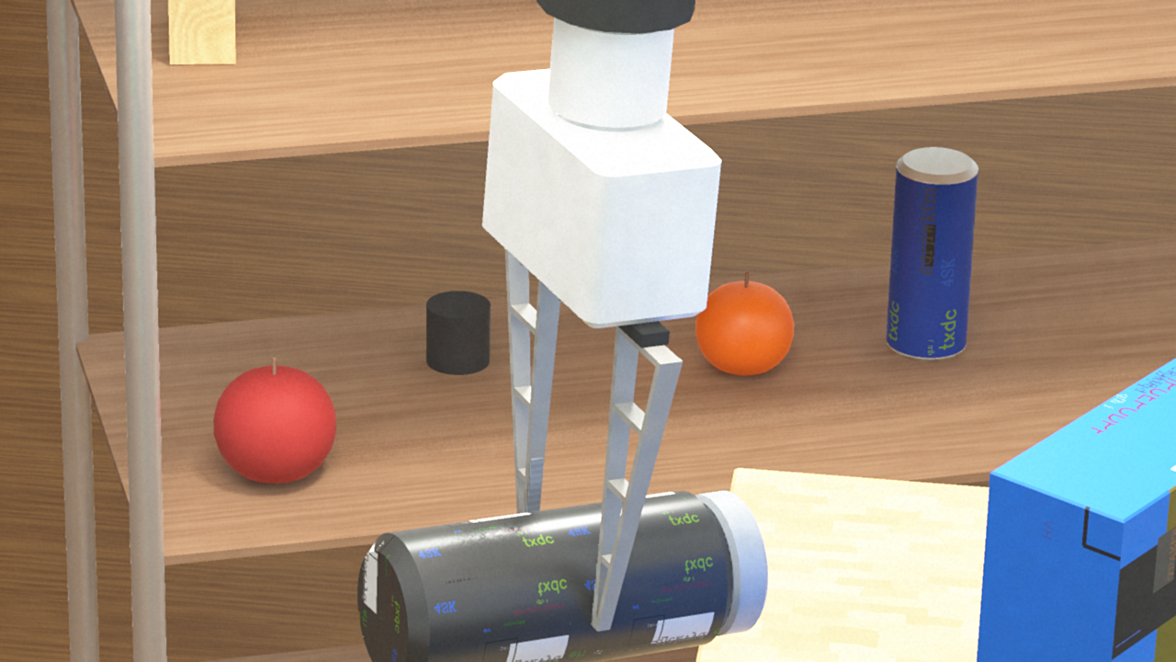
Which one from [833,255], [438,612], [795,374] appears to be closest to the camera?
[438,612]

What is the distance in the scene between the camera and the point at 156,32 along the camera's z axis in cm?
249.9

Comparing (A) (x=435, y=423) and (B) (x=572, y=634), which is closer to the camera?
(B) (x=572, y=634)

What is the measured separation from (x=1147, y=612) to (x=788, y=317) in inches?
50.23

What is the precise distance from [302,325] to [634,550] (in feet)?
3.946

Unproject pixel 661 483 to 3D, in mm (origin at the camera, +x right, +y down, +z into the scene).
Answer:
(46, 94, 2537)

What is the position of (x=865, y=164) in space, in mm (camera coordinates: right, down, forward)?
(290, -175, 4310)

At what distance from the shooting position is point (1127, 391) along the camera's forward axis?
4.723ft

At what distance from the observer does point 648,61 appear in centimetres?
145.6

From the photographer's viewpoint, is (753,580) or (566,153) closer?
(566,153)

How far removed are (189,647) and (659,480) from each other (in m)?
0.928

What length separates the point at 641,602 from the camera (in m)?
1.544

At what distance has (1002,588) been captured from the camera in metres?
1.396

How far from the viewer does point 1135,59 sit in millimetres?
2496

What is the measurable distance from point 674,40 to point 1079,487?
1.161 meters

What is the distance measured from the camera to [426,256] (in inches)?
160.44

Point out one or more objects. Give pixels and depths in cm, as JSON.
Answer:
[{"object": "jar", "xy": [550, 584], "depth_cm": 152.8}]

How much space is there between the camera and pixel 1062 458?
139.2cm
